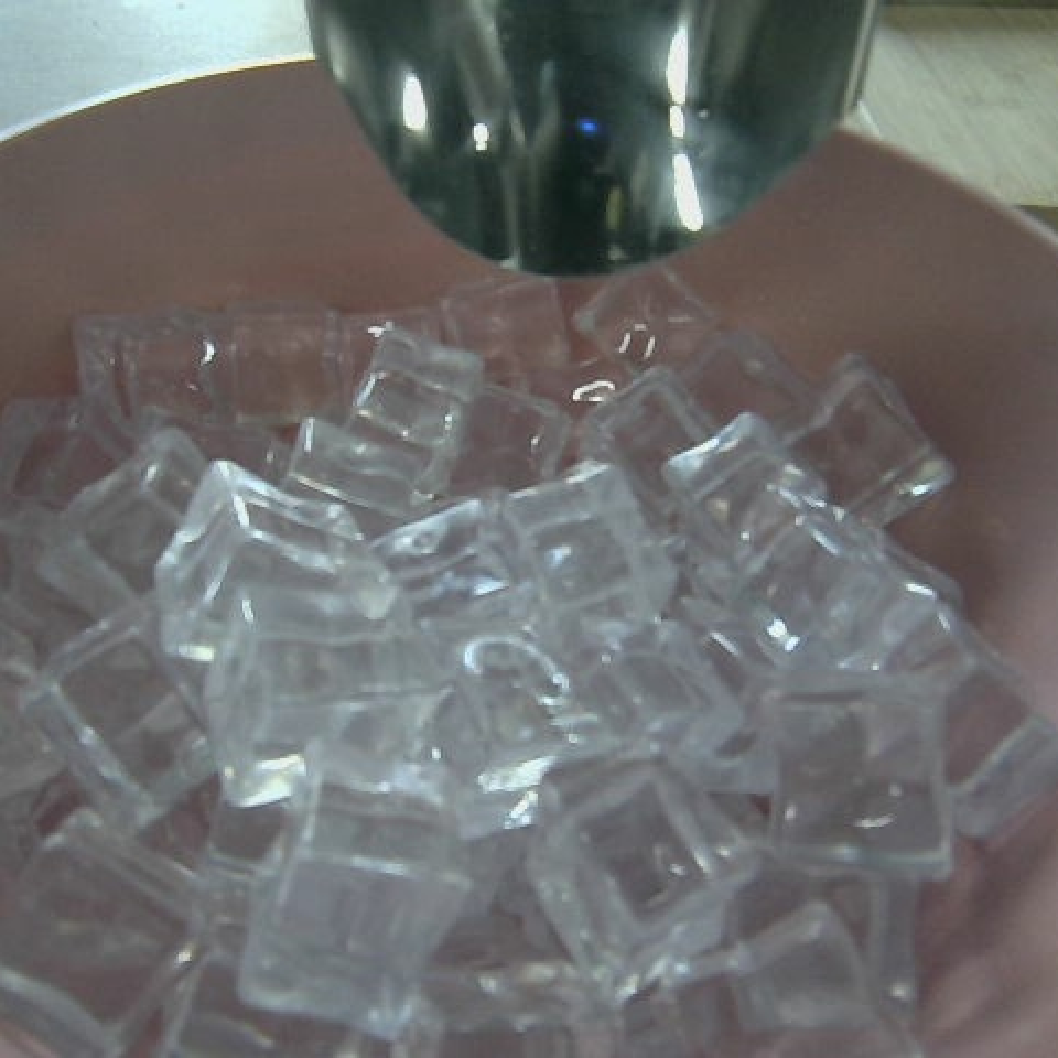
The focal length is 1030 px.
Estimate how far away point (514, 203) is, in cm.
15.4
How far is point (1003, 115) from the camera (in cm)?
36.9
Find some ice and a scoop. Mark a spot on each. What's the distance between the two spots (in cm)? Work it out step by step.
Ice: pixel (87, 970), depth ≈ 11.8 cm
Scoop: pixel (576, 137), depth ≈ 14.8 cm
Offset across the image ≈ 12.3 cm
Depth offset = 14.8 - 11.8 = 3.0 cm
Distance = √(offset across the image² + depth offset²) = √(12.3² + 3.0²) = 12.7 cm
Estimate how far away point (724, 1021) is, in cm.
12.2
